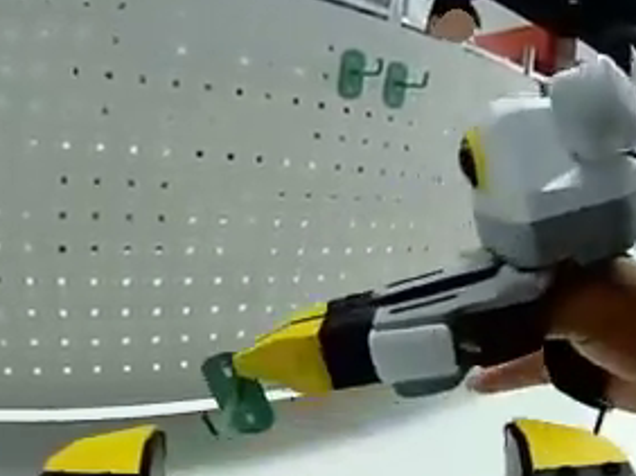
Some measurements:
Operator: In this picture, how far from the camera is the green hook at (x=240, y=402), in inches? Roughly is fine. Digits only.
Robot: 8
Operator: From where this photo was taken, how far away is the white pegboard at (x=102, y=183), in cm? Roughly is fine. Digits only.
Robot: 32
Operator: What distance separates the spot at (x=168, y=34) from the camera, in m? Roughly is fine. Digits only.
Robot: 0.32
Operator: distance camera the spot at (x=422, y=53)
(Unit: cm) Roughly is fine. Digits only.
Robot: 44
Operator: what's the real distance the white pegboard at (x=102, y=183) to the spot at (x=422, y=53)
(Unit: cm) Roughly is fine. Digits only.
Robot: 32
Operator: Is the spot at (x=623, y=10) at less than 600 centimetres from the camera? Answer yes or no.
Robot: Yes.
